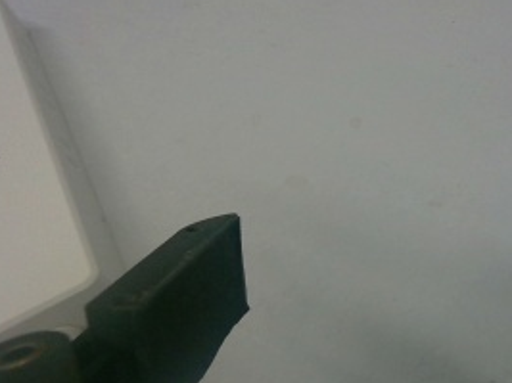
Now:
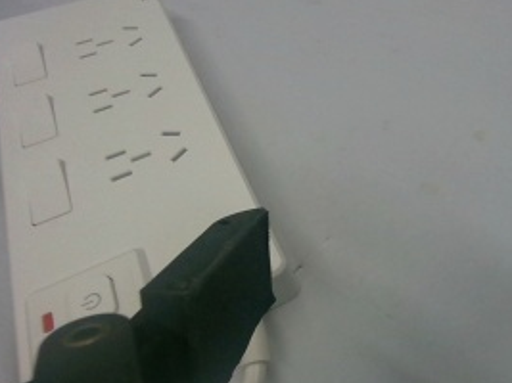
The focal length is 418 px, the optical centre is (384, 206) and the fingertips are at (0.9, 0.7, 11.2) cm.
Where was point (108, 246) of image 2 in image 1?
out of view
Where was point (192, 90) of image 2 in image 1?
[19, 95]
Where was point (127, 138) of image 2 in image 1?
out of view
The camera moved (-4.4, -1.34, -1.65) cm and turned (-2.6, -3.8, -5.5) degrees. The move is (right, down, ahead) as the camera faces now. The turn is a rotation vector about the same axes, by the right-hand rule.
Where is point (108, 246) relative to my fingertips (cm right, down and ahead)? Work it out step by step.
Same point in image 1: out of view, so can't triangulate
Depth by eye: about 15.0 cm
Right of the camera = (x - centre x) * depth / focal length = (108 - 384) * 15.0 / 418 = -9.9 cm
Down from the camera = (y - centre y) * depth / focal length = (246 - 206) * 15.0 / 418 = 1.4 cm
From the fingertips = (right, down, depth) - fingertips = (-9.9, 1.4, 15.0) - (0.9, 0.7, 11.2) = (-10.8, 0.7, 3.8) cm
Between the fingers? no
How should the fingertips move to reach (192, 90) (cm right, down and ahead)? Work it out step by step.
Same point in image 1: (19, 95)
Lens distortion: small
Corrected for the turn = (19, 95) rotated by (2.6, 3.8, 5.5) degrees = (73, 49)
Shift in x = 73 - 192 = -119 px
Pixels from centre = 73 - 384 = -311 px
Depth = (focal length * move right - pixels from centre * move ahead) / shift = (418 * (-4.4) - (-311) * (-1.65)) / (-119) = (-1839.2 - 513.15) / (-119) = -2352.35 / (-119) = 19.8 cm
Right of the camera = (x - centre x) * depth / focal length = (192 - 384) * 19.8 / 418 = -9.1 cm
Down from the camera = (y - centre y) * depth / focal length = (90 - 206) * 19.8 / 418 = -5.5 cm
From the fingertips = (right, down, depth) - fingertips = (-9.1, -5.5, 19.8) - (0.9, 0.7, 11.2) = (-10.0, -6.2, 8.6) cm
Between the fingers? no
